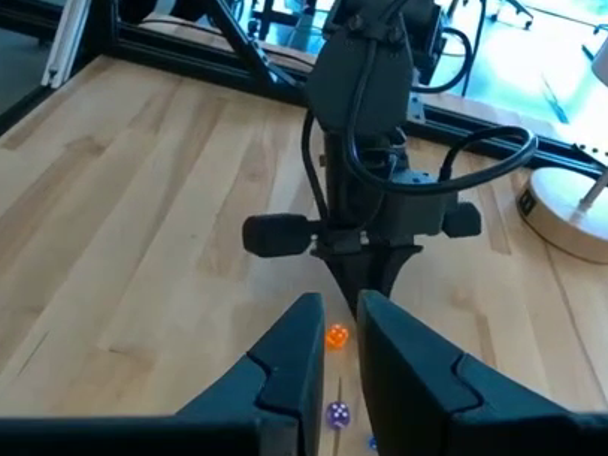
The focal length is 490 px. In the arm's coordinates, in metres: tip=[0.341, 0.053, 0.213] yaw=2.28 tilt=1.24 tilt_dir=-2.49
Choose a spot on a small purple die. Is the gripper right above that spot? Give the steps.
Small purple die: at (338, 410)
Spot straight below the gripper: below the image
Error right in the image: about 0.050 m
Error up in the image: about 0.107 m
Image right, in the arm's axes = (cos(yaw), sin(yaw)) = (cos(2.28), sin(2.28)) = (-0.651, 0.759)
Image up, in the arm's axes = (-sin(yaw), cos(yaw)) = (-0.759, -0.651)
Move = error right * image right + error up * image up = 0.050 * (-0.651, 0.759) + 0.107 * (-0.759, -0.651) = (-0.114, -0.032) m
Target = tip + move = (0.341, 0.053) + (-0.114, -0.032) = (0.227, 0.021) m
Length of the move = sqrt((-0.114)^2 + (-0.032)^2) = 0.118 m
Lined up (within 0.02 m)? 0.118 >= 0.02, so no
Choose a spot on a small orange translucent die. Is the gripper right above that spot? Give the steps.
Small orange translucent die: at (338, 335)
Spot straight below the gripper: below the image
Error right in the image: about 0.053 m
Error up in the image: about 0.173 m
Image right, in the arm's axes = (cos(yaw), sin(yaw)) = (cos(2.28), sin(2.28)) = (-0.651, 0.759)
Image up, in the arm's axes = (-sin(yaw), cos(yaw)) = (-0.759, -0.651)
Move = error right * image right + error up * image up = 0.053 * (-0.651, 0.759) + 0.173 * (-0.759, -0.651) = (-0.166, -0.072) m
Target = tip + move = (0.341, 0.053) + (-0.166, -0.072) = (0.175, -0.019) m
Length of the move = sqrt((-0.166)^2 + (-0.072)^2) = 0.181 m
Lined up (within 0.02 m)? 0.181 >= 0.02, so no
